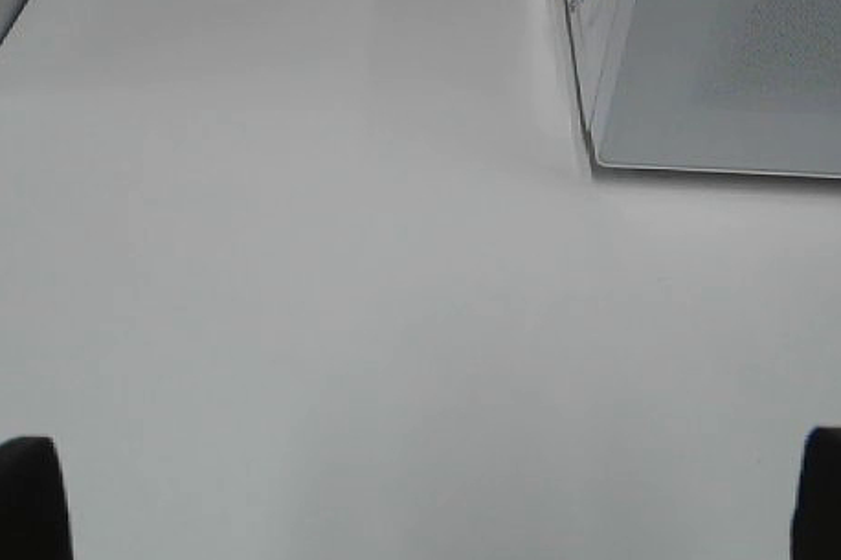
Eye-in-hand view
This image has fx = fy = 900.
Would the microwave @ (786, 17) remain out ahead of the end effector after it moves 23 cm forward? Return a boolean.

True

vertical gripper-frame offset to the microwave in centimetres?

up by 2.4

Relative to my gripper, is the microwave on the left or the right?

right

